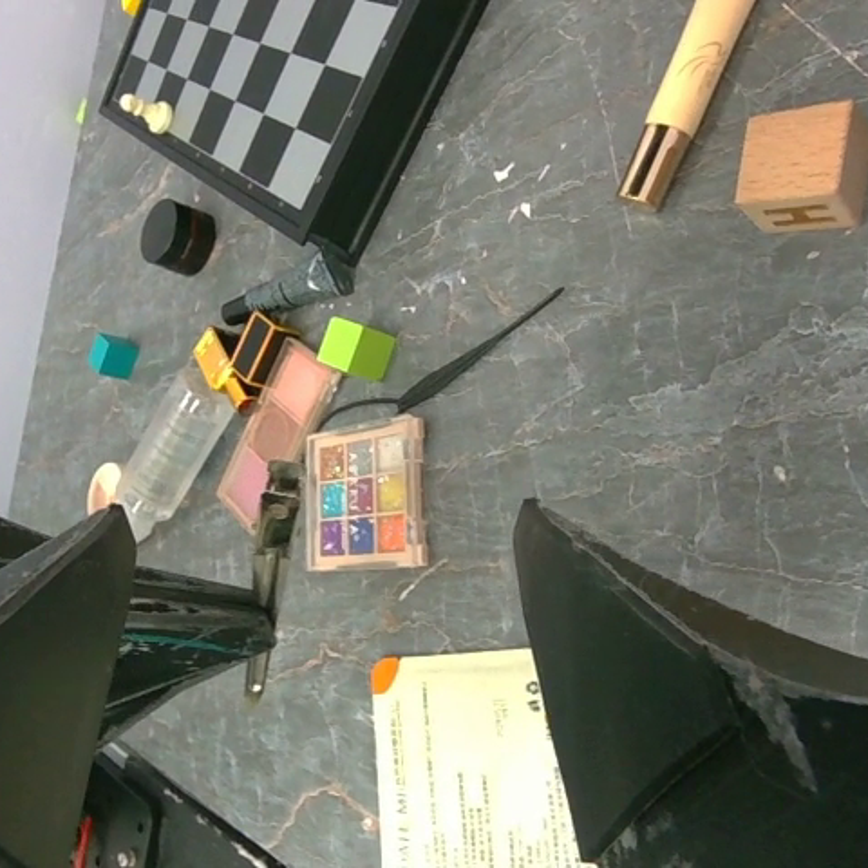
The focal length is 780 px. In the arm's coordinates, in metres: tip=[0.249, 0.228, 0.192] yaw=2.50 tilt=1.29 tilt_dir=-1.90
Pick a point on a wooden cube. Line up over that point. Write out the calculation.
Wooden cube: pixel (805, 161)
Spot straight below the gripper: (703, 580)
Offset right in the picture ~ 0.059 m
Offset up in the picture ~ 0.121 m
Picture right, in the arm's axes = (cos(yaw), sin(yaw)) = (cos(2.50), sin(2.50)) = (-0.801, 0.598)
Picture up, in the arm's axes = (-sin(yaw), cos(yaw)) = (-0.598, -0.801)
Move = offset right * picture right + offset up * picture up = 0.059 * (-0.801, 0.598) + 0.121 * (-0.598, -0.801) = (-0.120, -0.062) m
Goal = tip + move = (0.249, 0.228) + (-0.120, -0.062) = (0.129, 0.166) m
Length of the move = sqrt((-0.120)**2 + (-0.062)**2) = 0.135 m
Already lined up (within 0.02 m)? 0.135 >= 0.02, so no
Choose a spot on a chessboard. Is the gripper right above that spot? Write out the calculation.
Chessboard: pixel (299, 82)
Spot straight below the gripper: (703, 580)
Offset right in the picture ~ -0.162 m
Offset up in the picture ~ 0.274 m
Picture right, in the arm's axes = (cos(yaw), sin(yaw)) = (cos(2.50), sin(2.50)) = (-0.801, 0.598)
Picture up, in the arm's axes = (-sin(yaw), cos(yaw)) = (-0.598, -0.801)
Move = offset right * picture right + offset up * picture up = -0.162 * (-0.801, 0.598) + 0.274 * (-0.598, -0.801) = (-0.034, -0.316) m
Goal = tip + move = (0.249, 0.228) + (-0.034, -0.316) = (0.215, -0.088) m
Length of the move = sqrt((-0.034)**2 + (-0.316)**2) = 0.318 m
Lined up (within 0.02 m)? 0.318 >= 0.02, so no
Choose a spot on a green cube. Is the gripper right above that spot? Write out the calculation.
Green cube: pixel (358, 348)
Spot straight below the gripper: (703, 580)
Offset right in the picture ~ -0.140 m
Offset up in the picture ~ 0.119 m
Picture right, in the arm's axes = (cos(yaw), sin(yaw)) = (cos(2.50), sin(2.50)) = (-0.801, 0.598)
Picture up, in the arm's axes = (-sin(yaw), cos(yaw)) = (-0.598, -0.801)
Move = offset right * picture right + offset up * picture up = -0.140 * (-0.801, 0.598) + 0.119 * (-0.598, -0.801) = (0.041, -0.179) m
Goal = tip + move = (0.249, 0.228) + (0.041, -0.179) = (0.290, 0.049) m
Length of the move = sqrt(0.041**2 + (-0.179)**2) = 0.184 m
Lined up (within 0.02 m)? 0.184 >= 0.02, so no
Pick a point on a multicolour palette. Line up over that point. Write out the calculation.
Multicolour palette: pixel (364, 460)
Spot straight below the gripper: (703, 580)
Offset right in the picture ~ -0.151 m
Offset up in the picture ~ 0.067 m
Picture right, in the arm's axes = (cos(yaw), sin(yaw)) = (cos(2.50), sin(2.50)) = (-0.801, 0.598)
Picture up, in the arm's axes = (-sin(yaw), cos(yaw)) = (-0.598, -0.801)
Move = offset right * picture right + offset up * picture up = -0.151 * (-0.801, 0.598) + 0.067 * (-0.598, -0.801) = (0.081, -0.144) m
Goal = tip + move = (0.249, 0.228) + (0.081, -0.144) = (0.330, 0.084) m
Length of the move = sqrt(0.081**2 + (-0.144)**2) = 0.165 m
Already lined up (within 0.02 m)? 0.165 >= 0.02, so no
